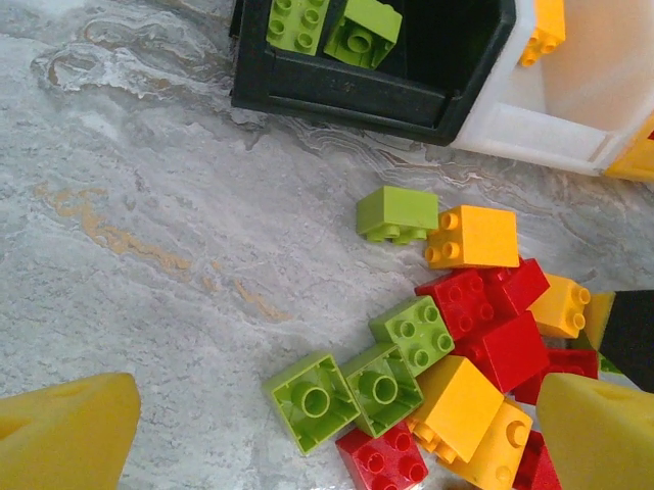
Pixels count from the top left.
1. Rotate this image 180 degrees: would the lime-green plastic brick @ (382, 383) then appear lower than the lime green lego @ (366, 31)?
No
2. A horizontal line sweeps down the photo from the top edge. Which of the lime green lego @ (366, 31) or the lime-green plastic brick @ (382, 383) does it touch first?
The lime green lego
